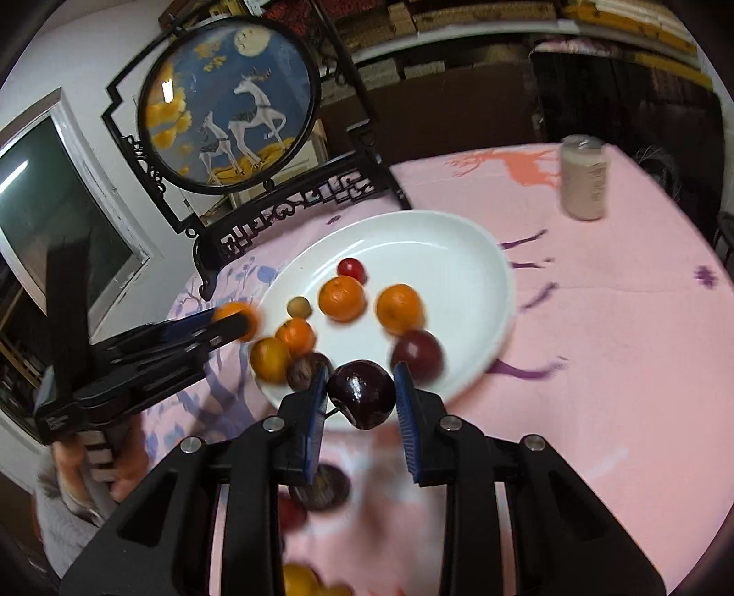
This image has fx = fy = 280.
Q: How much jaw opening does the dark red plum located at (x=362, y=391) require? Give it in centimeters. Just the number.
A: 3.1
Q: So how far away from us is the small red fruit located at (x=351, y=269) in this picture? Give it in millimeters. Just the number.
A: 292
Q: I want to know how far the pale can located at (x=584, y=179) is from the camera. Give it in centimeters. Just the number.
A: 21.4
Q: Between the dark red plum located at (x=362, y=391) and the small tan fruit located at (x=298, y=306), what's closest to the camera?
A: dark red plum
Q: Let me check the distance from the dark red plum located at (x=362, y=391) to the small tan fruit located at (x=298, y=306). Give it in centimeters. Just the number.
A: 19.2
